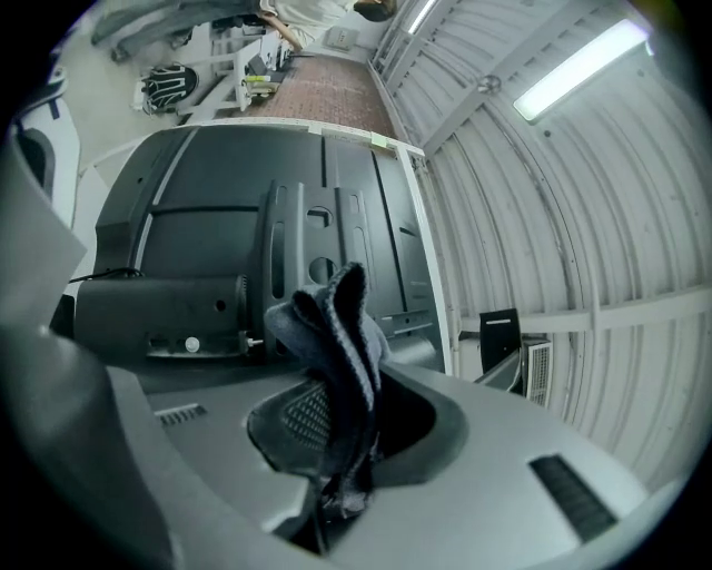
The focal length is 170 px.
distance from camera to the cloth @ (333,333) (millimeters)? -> 73 mm
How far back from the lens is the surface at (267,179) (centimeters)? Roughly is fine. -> 25 cm
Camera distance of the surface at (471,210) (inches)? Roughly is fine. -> 54 in
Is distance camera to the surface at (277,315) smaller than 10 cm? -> yep
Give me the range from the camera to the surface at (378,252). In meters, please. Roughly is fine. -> 0.31 m
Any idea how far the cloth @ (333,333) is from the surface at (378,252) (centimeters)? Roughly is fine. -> 26 cm
